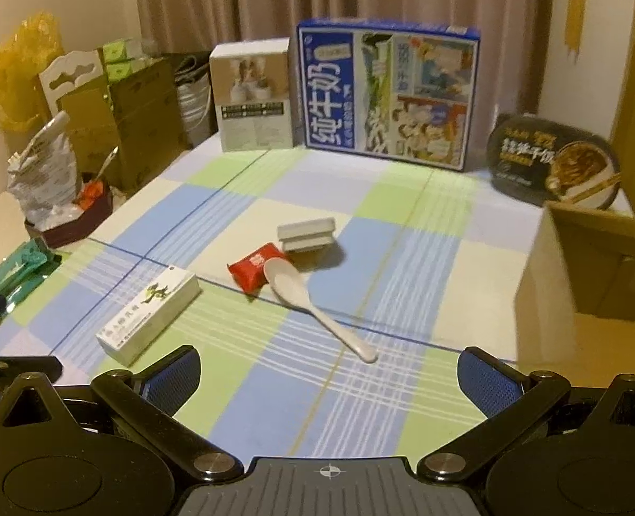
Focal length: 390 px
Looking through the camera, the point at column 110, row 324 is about 35.9 cm away.
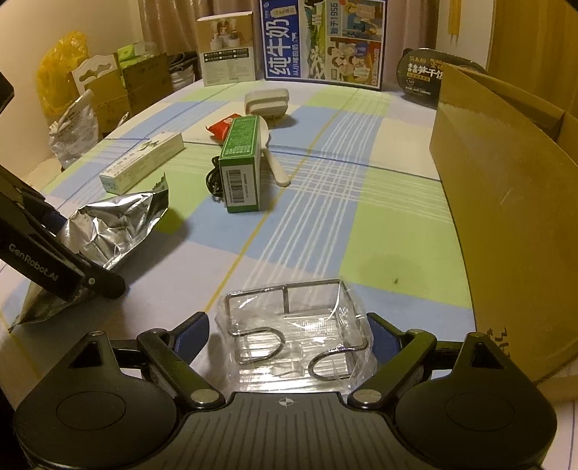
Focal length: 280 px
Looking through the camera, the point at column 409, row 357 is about 7.2 cm away.
